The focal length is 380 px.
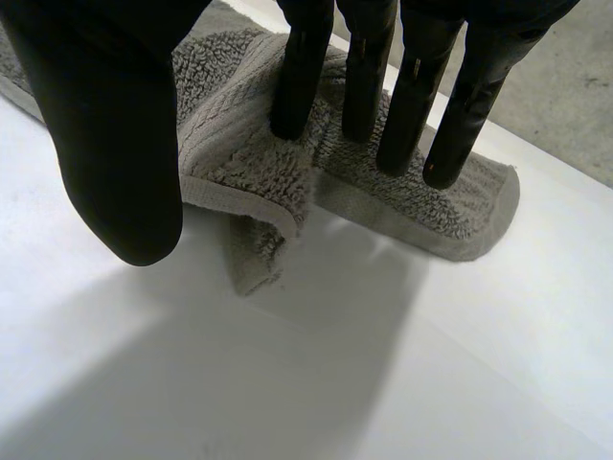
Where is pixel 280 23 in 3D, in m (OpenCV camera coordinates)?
(-0.037, -0.329, 0.607)

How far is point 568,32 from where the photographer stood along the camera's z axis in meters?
0.514

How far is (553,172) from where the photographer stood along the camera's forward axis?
51.4 centimetres

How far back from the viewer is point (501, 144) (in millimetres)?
534

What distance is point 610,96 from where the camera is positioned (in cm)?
51.8

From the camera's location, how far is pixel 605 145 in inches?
21.26

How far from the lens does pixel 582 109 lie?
0.538m

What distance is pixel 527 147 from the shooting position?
56.2 centimetres

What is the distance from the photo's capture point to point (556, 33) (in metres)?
0.520

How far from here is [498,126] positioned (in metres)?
0.591
